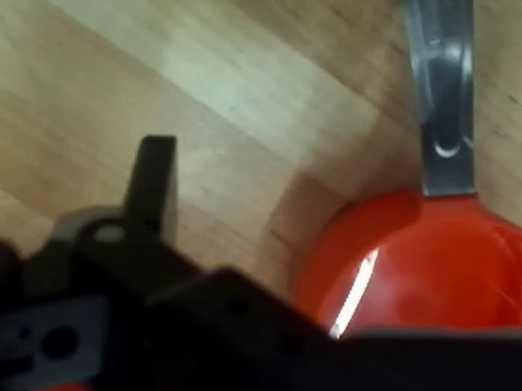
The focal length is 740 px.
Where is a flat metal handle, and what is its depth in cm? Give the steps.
Pixel: (440, 59)
Edge pixels: (408, 42), (474, 34)
Size in pixels = √((474 - 408)² + (42 - 34)²) = 66 px
Physical size ≈ 1.6 cm
Depth = focal length · physical size / size in pixels = 740 · 1.6 / 66 = 17.9 cm
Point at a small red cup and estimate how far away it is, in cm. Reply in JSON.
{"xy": [442, 272], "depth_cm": 21.3}
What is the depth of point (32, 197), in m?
0.204
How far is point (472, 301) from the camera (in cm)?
21.6
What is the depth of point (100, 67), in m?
0.193
